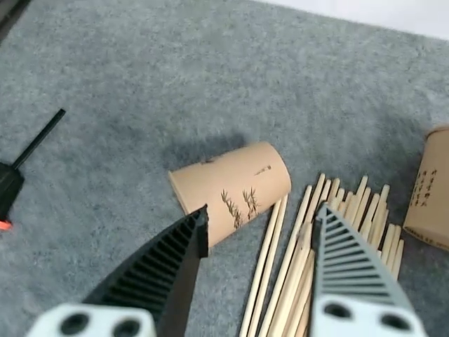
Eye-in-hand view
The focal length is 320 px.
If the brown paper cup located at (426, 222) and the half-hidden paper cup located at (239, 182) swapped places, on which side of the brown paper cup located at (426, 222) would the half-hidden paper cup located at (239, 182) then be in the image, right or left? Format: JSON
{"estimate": "right"}

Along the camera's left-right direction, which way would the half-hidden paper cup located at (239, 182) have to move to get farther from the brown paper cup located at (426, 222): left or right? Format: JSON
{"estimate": "left"}

